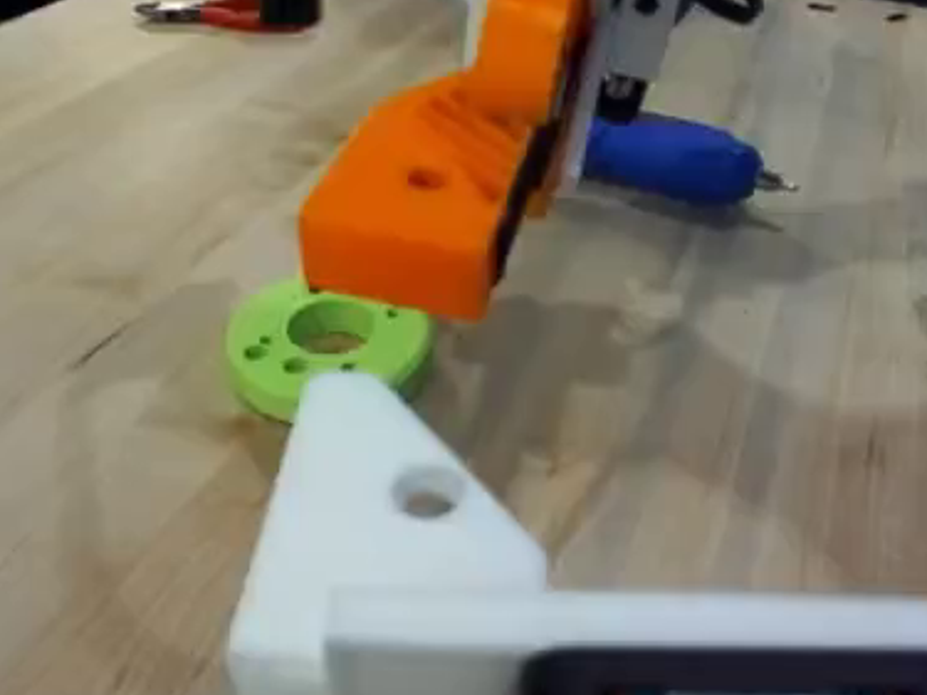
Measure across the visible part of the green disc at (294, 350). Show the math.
Real size ≈ 8.5 cm
Opposite edges: (228, 333), (417, 384)
Size in the image = √((417 - 228)² + (384 - 333)²) = 196 px
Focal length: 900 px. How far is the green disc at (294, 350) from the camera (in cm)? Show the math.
Depth = focal length × real size / size in the image = 900 × 8.5 / 196 = 39.0 cm
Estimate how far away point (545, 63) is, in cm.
20.3
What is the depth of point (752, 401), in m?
0.41
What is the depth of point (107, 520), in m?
0.33
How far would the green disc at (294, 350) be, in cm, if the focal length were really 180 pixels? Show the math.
Depth = focal length × real size / size in the image = 180 × 8.5 / 196 = 7.8 cm
